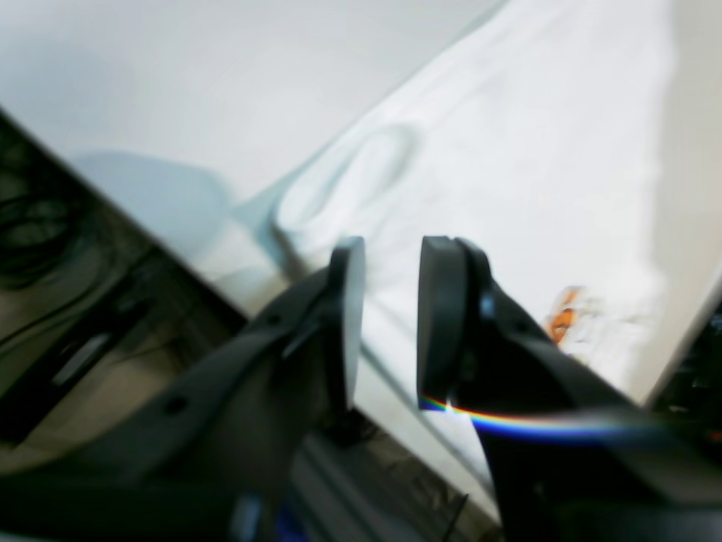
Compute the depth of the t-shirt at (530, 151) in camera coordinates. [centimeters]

Depth: 26.3 cm.

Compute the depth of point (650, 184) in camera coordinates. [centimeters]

Depth: 41.4 cm.

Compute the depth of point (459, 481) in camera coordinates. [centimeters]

Depth: 35.5 cm.

